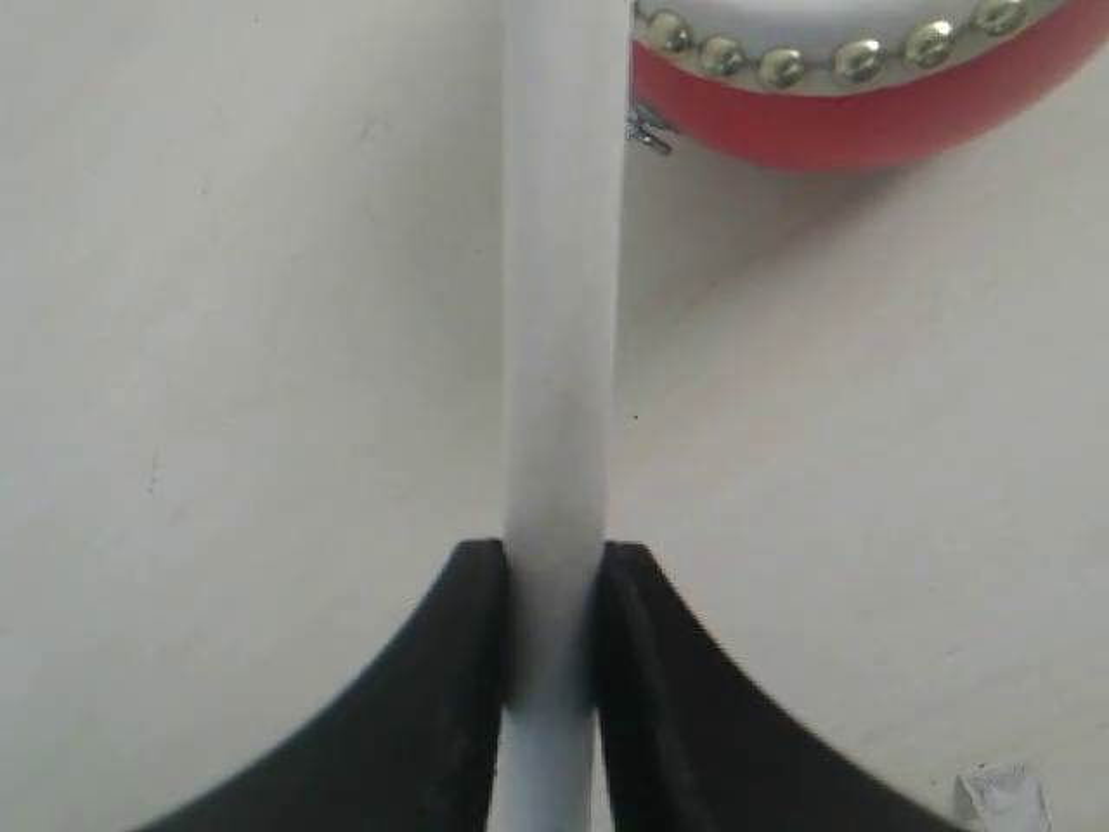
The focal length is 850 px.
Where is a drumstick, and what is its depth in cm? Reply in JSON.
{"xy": [564, 44], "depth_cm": 8.6}
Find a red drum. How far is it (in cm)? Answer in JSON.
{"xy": [810, 85], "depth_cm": 16.0}
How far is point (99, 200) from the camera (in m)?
0.348
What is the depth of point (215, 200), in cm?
32.8
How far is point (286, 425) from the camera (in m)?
0.326
